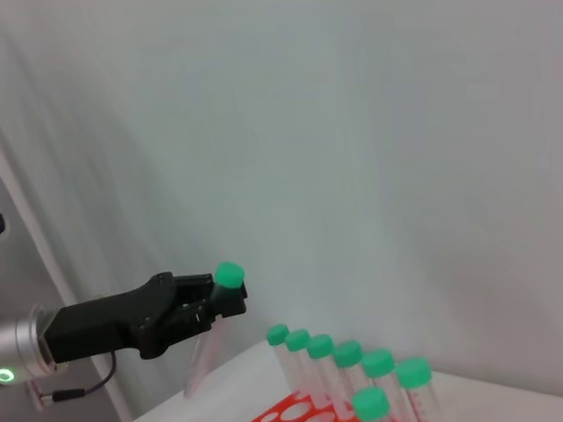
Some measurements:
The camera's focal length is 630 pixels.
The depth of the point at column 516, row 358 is 56.6 centimetres.
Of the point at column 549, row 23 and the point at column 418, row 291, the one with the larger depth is the point at column 418, row 291.
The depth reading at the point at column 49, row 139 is 134.0 centimetres.
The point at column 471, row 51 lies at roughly 48.6 centimetres from the camera.
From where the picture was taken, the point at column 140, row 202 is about 108.8 centimetres away.
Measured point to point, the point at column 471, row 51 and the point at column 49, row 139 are 106.8 centimetres apart.
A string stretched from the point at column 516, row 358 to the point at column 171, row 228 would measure 61.6 centimetres.
